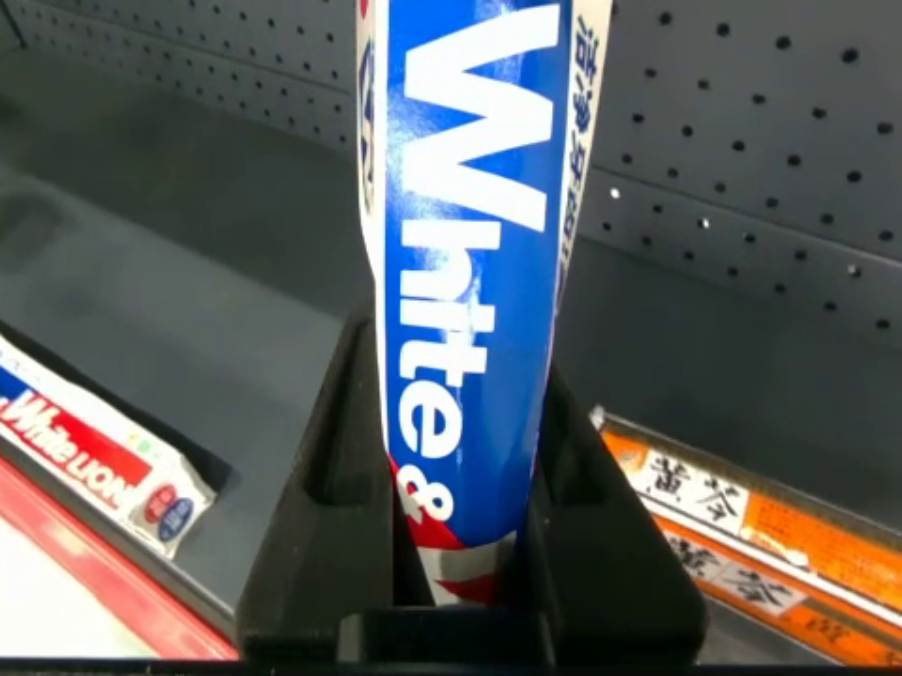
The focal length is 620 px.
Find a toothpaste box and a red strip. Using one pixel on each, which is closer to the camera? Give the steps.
Toothpaste box: pixel (115, 462), depth ≈ 24.7 cm
Red strip: pixel (136, 599), depth ≈ 27.4 cm
Compare the depths: 24.7 < 27.4
Closer to the camera: toothpaste box
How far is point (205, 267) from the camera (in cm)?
37.0
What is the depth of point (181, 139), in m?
0.450
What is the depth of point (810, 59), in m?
0.242
